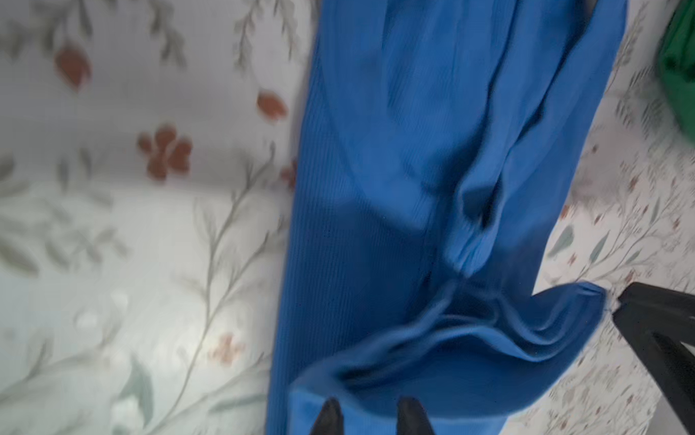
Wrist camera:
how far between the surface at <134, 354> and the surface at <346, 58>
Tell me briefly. About 0.129m.
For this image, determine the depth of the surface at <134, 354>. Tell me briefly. 0.133m.
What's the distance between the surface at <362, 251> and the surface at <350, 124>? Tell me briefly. approx 0.053m
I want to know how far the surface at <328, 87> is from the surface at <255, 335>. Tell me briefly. Approximately 0.101m.
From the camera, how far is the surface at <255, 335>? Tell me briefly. Estimated at 0.152m.
